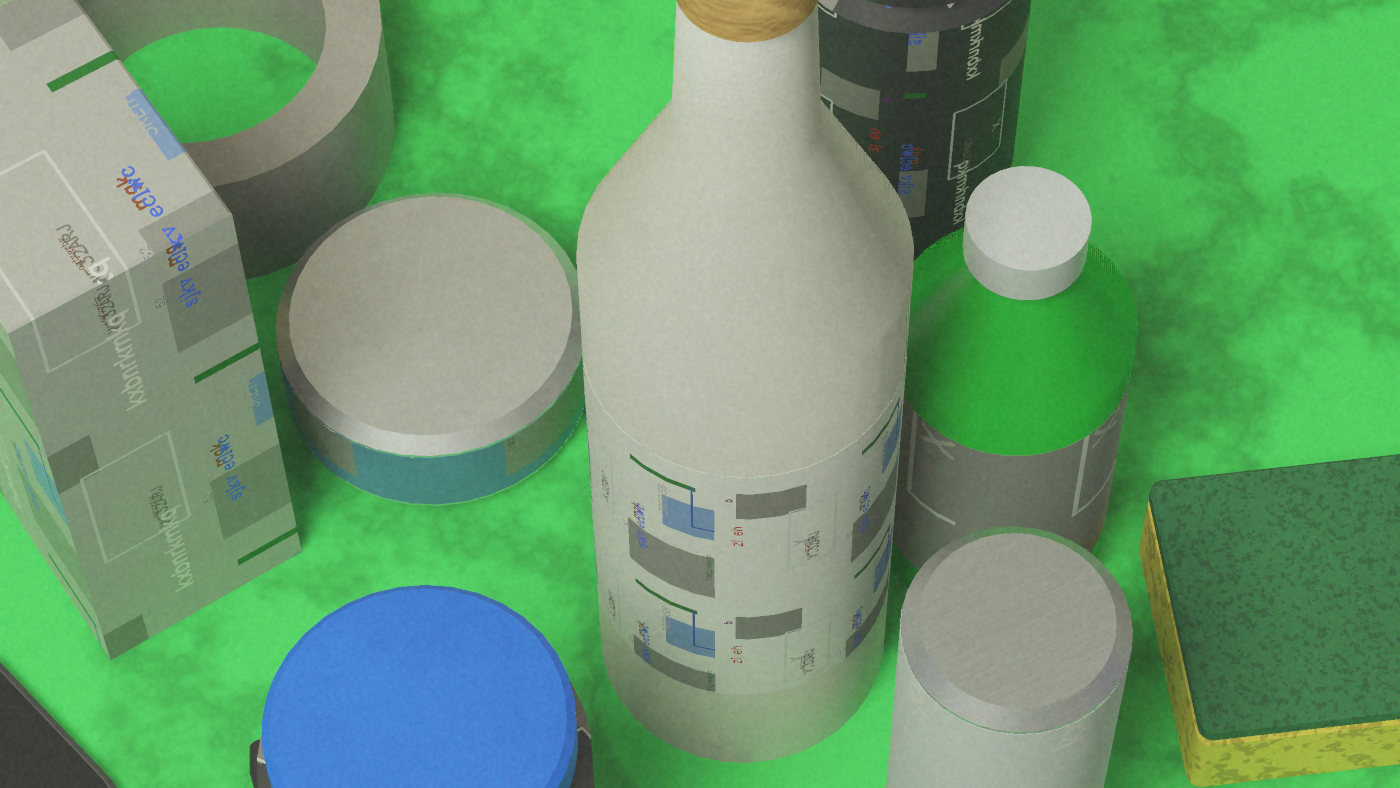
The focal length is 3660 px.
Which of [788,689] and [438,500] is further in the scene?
[438,500]

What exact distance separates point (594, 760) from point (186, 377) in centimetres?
15.5

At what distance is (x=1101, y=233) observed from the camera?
1.049 metres

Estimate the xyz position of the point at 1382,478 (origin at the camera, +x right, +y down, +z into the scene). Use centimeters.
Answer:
(18.0, 2.2, 96.6)

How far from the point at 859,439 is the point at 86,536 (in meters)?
0.211

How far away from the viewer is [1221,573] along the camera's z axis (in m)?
0.952

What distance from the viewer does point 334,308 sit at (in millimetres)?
996

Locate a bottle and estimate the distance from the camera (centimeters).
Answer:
[1012,373], 88.9 centimeters

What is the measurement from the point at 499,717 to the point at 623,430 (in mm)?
77

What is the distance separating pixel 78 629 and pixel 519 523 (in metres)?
0.122

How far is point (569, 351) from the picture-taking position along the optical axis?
38.96 inches

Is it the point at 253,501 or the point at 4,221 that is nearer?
the point at 4,221

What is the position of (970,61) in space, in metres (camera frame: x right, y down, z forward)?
(0.069, -0.085, 0.941)

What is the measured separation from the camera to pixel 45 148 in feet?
2.838

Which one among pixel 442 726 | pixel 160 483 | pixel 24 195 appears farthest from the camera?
pixel 160 483

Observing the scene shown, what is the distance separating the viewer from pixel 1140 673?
976mm

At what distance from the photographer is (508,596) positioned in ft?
3.245

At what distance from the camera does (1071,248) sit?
0.867m
